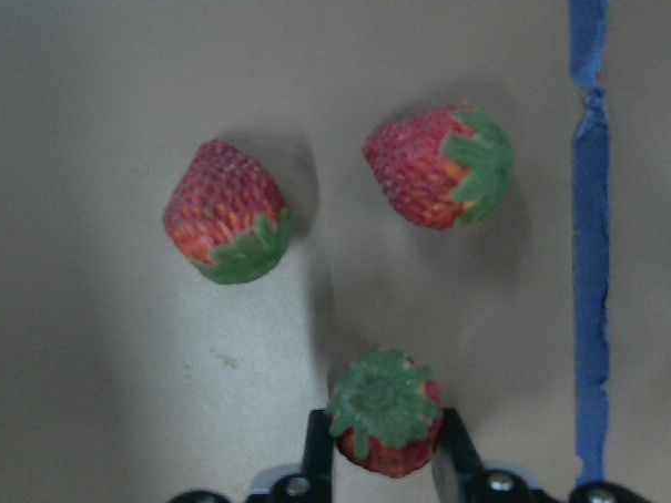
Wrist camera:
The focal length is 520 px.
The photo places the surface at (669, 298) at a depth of 14.5 cm.
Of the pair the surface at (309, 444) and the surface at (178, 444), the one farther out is the surface at (178, 444).
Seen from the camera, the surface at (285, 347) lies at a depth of 15.9 cm.
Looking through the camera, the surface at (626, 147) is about 13.9 cm away.
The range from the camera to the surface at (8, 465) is 17.8 cm.
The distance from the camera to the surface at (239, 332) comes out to 16.0 cm.
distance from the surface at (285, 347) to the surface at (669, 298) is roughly 11.3 cm
